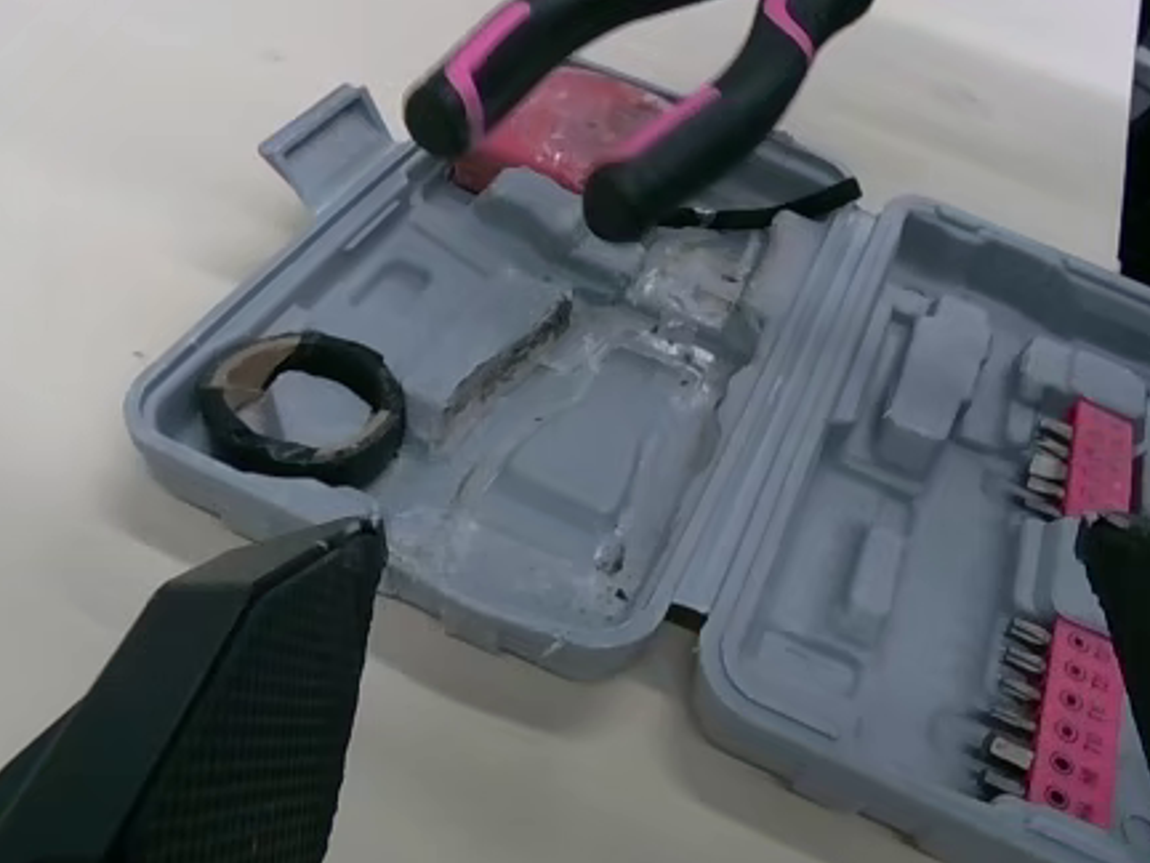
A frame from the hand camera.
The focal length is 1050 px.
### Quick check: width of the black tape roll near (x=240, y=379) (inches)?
about 1.7 inches

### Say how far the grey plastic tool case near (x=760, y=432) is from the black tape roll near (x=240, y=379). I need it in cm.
about 11.8 centimeters

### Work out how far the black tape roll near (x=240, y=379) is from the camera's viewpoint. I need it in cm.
about 23.2 centimeters

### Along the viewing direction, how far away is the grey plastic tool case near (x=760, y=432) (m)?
about 0.249 meters

